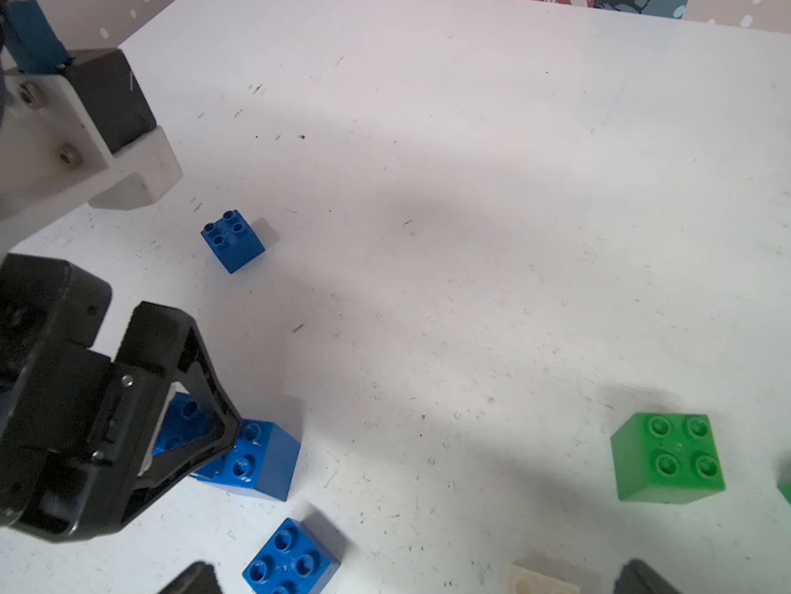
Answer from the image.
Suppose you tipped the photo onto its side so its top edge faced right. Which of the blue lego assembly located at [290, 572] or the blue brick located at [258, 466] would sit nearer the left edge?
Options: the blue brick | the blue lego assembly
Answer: the blue lego assembly
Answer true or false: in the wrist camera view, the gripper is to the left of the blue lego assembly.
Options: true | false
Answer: false
